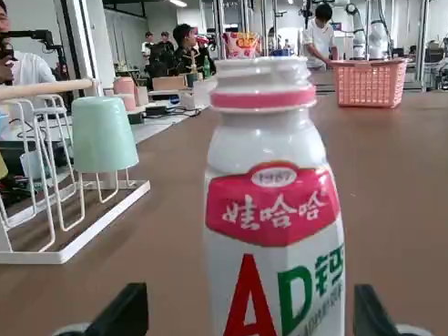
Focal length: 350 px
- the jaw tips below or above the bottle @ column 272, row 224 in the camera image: below
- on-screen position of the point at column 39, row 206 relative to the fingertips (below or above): above
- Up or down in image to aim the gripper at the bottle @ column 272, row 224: up
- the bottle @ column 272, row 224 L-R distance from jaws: right: 0.9 cm
